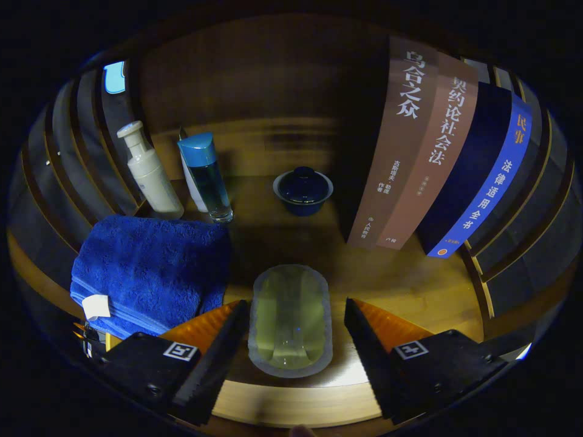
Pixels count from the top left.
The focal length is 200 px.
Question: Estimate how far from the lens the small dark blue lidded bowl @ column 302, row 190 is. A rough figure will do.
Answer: 24 cm.

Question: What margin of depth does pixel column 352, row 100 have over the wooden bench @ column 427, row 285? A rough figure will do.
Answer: 4 cm.

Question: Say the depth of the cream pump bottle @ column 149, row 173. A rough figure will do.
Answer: 20 cm.

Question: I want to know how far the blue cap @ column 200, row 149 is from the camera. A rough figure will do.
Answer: 17 cm.

